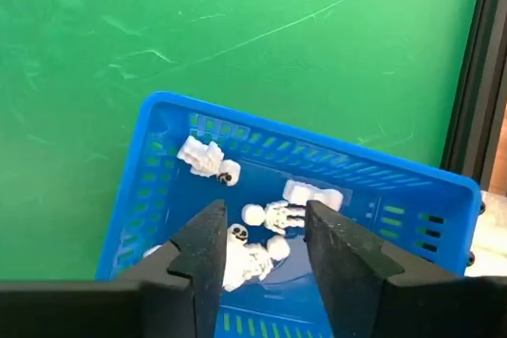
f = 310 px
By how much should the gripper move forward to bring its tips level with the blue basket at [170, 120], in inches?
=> Approximately 1.5 inches
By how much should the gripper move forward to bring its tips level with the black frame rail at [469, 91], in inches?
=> Approximately 4.0 inches
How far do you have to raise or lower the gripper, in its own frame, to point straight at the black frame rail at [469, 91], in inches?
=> Up by 1.2 inches
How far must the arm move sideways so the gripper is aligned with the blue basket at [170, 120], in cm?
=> Left by 4.4 centimetres
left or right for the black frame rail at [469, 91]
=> Right
